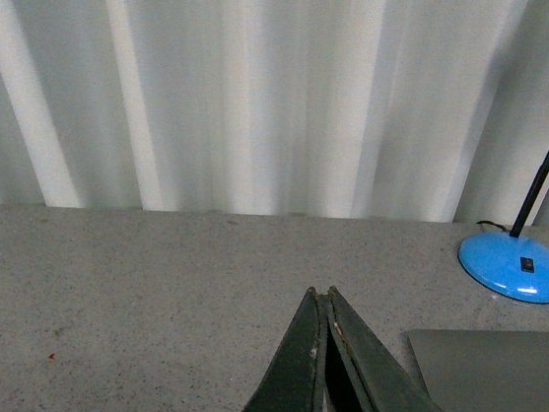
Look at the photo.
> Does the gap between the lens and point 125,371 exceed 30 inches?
nope
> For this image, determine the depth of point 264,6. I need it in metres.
0.477 metres
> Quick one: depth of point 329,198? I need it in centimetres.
61.6 centimetres
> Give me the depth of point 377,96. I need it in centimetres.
52.9 centimetres
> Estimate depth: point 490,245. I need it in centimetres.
54.3 centimetres
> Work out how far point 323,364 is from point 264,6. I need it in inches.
19.1 inches
